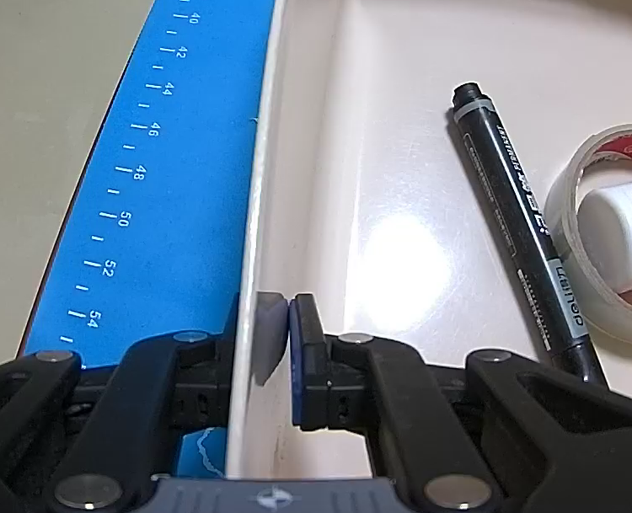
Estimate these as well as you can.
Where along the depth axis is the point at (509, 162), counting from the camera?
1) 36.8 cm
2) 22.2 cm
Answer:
2)
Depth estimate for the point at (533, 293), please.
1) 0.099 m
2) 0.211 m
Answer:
2)
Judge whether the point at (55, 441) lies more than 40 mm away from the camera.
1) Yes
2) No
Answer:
1)
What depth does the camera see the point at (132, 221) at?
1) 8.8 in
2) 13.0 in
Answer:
1)
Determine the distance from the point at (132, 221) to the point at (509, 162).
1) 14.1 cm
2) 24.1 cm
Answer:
1)
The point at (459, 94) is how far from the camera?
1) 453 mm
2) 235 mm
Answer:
2)
